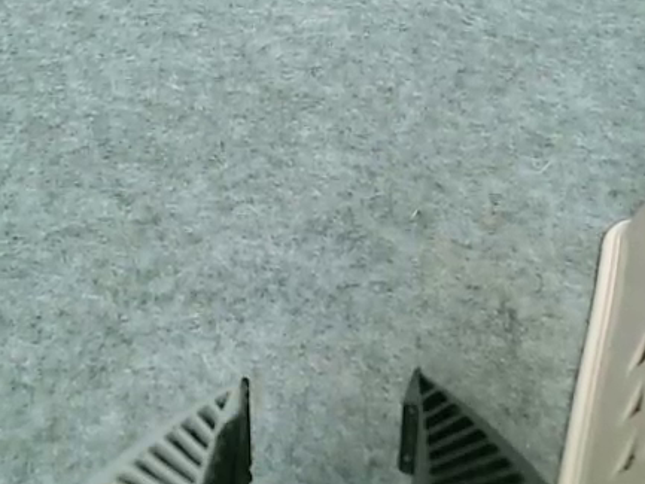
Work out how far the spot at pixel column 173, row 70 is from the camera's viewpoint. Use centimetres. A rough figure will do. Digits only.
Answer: 23
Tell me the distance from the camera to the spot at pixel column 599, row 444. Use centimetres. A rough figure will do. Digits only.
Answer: 17
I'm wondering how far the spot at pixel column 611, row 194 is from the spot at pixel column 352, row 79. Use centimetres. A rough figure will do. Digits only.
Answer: 10
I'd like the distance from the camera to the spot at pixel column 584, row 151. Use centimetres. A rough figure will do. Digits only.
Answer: 25
